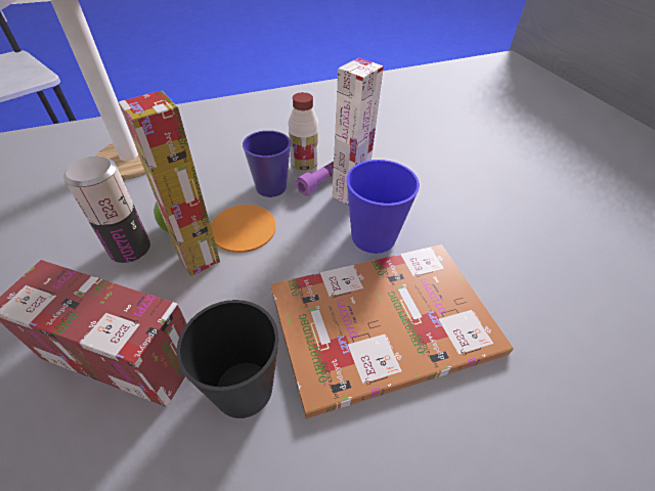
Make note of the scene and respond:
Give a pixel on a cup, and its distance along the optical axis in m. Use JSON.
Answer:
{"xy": [268, 167], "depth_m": 0.554}

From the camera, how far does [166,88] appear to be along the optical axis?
100.80 inches

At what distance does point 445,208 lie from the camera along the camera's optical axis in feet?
1.96

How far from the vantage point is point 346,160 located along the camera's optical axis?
542mm

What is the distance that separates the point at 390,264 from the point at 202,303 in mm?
238

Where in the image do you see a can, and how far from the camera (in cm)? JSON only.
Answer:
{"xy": [107, 208], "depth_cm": 43.9}

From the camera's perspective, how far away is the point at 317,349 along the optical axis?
417 mm

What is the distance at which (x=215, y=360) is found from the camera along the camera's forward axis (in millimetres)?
387

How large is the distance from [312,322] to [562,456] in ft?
0.89

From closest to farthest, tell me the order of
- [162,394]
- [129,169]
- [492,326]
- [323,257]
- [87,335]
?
[87,335], [162,394], [492,326], [323,257], [129,169]

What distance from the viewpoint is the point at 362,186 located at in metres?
0.53

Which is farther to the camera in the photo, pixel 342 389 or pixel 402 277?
pixel 402 277

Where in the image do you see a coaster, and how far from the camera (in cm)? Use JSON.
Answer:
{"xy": [243, 228], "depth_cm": 55.1}

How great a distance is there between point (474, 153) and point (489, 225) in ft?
0.61

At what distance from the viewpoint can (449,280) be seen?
0.48 meters

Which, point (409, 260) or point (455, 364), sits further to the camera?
point (409, 260)

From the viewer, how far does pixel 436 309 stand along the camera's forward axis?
1.495ft

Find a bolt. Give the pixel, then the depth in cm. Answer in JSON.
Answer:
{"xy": [312, 180], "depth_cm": 59.2}

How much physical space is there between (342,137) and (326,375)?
0.30 m

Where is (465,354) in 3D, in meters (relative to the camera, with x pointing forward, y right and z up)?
(0.418, 0.148, -0.117)

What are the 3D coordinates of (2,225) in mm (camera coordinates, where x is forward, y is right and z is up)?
(548, -458, 28)
